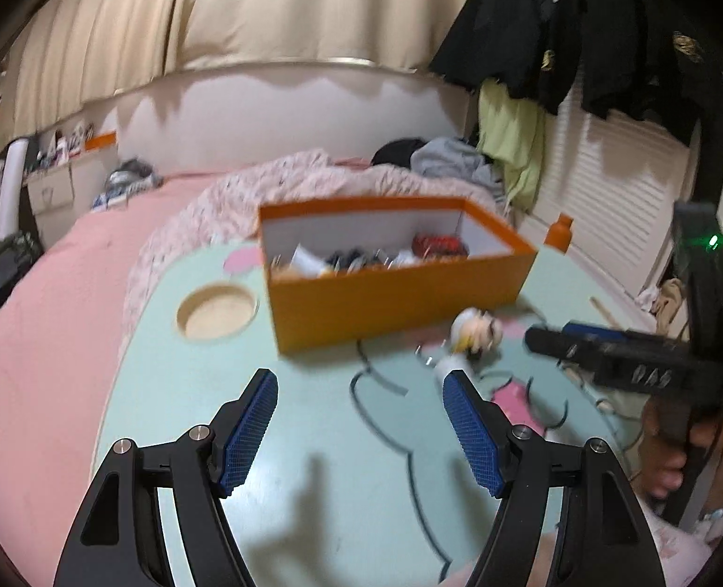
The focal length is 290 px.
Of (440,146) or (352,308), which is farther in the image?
(440,146)

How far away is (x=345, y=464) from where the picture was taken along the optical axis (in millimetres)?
144

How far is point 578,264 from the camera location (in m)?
0.723

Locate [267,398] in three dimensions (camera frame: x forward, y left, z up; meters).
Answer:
(0.098, 0.035, -0.039)

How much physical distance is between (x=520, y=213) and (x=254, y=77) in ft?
4.345

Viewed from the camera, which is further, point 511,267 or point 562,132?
point 562,132

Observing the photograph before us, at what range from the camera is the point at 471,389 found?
0.095 m

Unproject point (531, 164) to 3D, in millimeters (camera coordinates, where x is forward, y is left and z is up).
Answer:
(842, -621, 471)

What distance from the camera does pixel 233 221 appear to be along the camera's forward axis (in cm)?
71.5

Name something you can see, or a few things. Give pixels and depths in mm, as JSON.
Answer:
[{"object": "orange box", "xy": [393, 300], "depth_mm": 207}]

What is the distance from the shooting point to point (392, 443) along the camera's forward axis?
15.7cm

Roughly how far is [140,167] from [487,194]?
5.410 feet

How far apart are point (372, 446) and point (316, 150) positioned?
1.228 meters

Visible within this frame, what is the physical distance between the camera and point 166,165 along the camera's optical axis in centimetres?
115.7

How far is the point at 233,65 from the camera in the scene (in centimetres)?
94.3

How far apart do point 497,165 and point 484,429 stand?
1225 millimetres

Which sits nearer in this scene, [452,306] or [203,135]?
[452,306]

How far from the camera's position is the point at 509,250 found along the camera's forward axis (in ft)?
0.903
